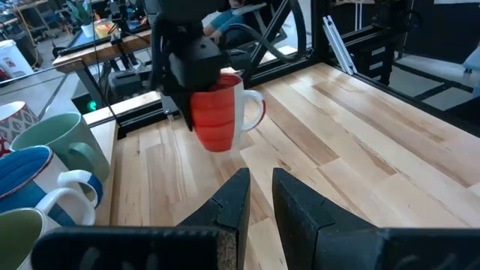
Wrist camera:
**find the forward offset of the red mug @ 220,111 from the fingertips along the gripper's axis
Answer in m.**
0.218 m in the pointing direction.

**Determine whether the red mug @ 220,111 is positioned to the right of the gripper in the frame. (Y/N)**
N.

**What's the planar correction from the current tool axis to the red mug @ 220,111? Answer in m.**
Go 0.039 m left and 0.022 m down.

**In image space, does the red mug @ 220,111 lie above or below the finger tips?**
In the frame, the red mug @ 220,111 is above the finger tips.

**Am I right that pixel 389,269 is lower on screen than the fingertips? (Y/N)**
Y.

